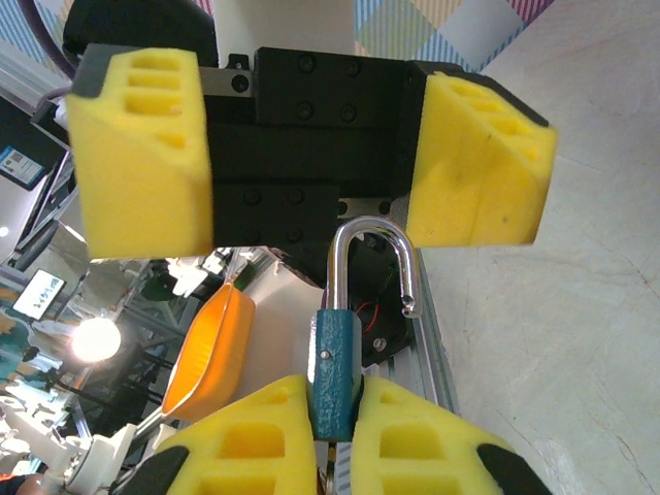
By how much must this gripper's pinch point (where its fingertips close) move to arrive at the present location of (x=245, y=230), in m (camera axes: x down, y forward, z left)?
(-0.042, 0.053, 0.030)

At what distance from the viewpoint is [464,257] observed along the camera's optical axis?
1.286ft

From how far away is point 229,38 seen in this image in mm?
147

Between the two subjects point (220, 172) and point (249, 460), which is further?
point (220, 172)

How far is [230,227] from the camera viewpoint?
0.474 ft

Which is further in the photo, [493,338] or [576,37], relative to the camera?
[576,37]

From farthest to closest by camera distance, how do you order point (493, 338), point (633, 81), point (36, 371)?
point (36, 371)
point (633, 81)
point (493, 338)

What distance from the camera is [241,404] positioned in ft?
0.255

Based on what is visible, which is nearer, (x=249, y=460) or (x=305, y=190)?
(x=249, y=460)

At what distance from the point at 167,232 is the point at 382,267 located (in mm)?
396

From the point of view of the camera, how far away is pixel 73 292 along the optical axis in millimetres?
3076

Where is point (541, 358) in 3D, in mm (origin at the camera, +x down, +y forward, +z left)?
(75, 275, -148)

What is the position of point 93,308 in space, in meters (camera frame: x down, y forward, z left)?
(0.457, 3.062, 1.765)

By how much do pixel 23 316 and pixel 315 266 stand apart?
3558 mm

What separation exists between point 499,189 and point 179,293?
4.655 ft

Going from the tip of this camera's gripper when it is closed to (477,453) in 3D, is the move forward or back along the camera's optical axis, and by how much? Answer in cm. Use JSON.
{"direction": "back", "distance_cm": 3.2}

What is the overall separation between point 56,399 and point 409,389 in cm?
281.1

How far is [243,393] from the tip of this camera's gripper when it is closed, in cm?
56.5

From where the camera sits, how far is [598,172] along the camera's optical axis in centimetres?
32.0

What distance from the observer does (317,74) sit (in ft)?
0.444

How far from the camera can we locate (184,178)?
0.065 metres

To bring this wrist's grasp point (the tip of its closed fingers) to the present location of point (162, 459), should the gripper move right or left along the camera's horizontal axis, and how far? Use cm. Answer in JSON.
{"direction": "left", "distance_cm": 2.6}

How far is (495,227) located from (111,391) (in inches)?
130.60

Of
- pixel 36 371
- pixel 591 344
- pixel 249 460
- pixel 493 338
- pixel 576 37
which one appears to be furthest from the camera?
pixel 36 371

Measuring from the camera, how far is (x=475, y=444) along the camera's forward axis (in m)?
0.064

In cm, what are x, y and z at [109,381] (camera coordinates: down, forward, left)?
(95.0, 288.8, 154.8)

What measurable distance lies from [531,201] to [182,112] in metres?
0.075
